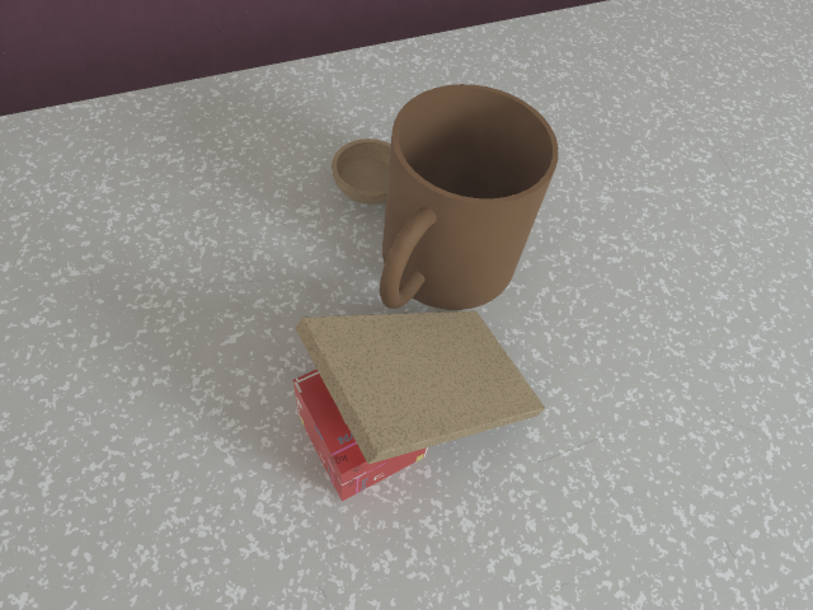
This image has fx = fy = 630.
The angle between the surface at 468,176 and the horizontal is 90°.
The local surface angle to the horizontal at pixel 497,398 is 34°.
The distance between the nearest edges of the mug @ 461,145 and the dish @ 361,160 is 0.3 in.
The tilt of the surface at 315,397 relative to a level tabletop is 0°.
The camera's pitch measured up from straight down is 33°.
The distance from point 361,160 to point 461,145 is 3.3 in.
